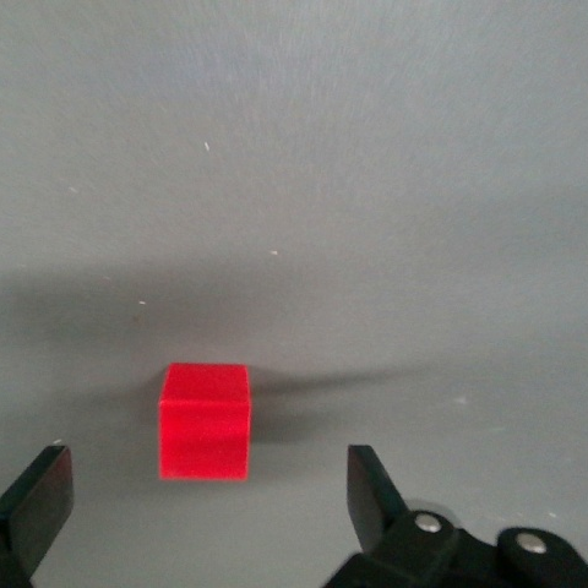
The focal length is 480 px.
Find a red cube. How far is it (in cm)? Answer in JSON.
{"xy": [205, 401], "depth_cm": 17.5}
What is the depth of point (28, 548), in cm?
12.1
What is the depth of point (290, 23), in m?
0.178
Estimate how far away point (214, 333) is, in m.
0.208
